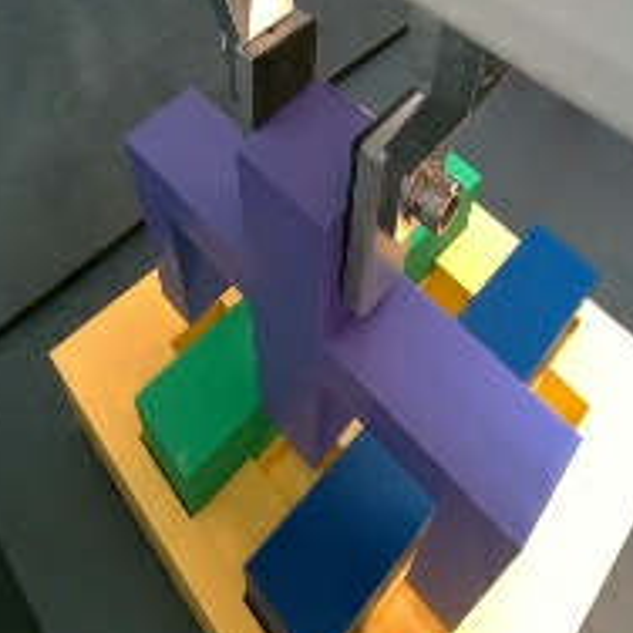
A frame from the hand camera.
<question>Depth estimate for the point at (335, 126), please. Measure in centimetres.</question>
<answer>about 13.7 centimetres</answer>
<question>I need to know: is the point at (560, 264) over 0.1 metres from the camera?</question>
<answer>yes</answer>
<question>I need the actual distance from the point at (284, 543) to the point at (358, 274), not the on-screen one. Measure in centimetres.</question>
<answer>about 9.4 centimetres</answer>
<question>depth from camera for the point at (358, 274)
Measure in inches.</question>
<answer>about 5.1 inches</answer>
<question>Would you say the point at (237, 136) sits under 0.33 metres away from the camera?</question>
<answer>yes</answer>
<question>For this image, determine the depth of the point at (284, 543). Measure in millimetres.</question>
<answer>about 189 millimetres</answer>
